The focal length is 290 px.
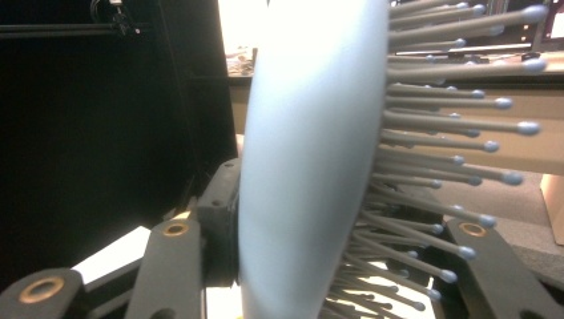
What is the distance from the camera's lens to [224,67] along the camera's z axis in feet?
4.509

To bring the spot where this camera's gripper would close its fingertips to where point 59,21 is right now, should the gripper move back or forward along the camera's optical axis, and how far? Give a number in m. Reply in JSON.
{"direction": "forward", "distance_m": 0.867}

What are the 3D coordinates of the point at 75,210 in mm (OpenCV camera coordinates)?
(-787, 196, 1094)

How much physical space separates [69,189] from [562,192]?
2122 millimetres

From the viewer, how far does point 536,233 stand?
1.335 meters

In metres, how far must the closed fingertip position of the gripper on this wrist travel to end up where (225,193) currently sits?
0.040

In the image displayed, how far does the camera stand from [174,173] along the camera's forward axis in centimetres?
145.5

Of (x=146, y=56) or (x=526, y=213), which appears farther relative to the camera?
(x=526, y=213)

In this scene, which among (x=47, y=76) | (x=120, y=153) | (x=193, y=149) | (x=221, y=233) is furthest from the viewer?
(x=193, y=149)

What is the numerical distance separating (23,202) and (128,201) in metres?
0.372

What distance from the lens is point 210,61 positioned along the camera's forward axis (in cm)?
133.7

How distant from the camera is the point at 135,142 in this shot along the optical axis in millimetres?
1260

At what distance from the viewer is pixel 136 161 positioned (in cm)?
127.7

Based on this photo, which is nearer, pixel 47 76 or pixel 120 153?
pixel 47 76

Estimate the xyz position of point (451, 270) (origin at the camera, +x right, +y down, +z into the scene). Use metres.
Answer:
(0.039, 0.026, 0.066)

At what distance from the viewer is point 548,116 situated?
113.0 centimetres

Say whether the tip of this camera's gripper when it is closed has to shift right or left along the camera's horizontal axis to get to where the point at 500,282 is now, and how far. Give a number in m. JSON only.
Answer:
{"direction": "right", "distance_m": 0.034}

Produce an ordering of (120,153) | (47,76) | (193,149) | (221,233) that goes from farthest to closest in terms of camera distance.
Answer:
(193,149), (120,153), (47,76), (221,233)

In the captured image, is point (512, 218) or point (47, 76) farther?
point (512, 218)

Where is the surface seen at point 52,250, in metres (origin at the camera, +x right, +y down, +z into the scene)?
(-0.836, 0.334, 1.047)

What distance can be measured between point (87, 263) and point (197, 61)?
1066mm

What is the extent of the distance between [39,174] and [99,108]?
31.0 centimetres

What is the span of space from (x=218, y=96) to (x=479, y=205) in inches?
59.11

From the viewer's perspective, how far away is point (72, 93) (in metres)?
1.034

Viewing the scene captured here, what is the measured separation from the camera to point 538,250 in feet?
4.078

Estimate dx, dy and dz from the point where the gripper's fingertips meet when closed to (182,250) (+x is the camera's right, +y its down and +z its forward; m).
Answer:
(-0.031, 0.014, -0.047)
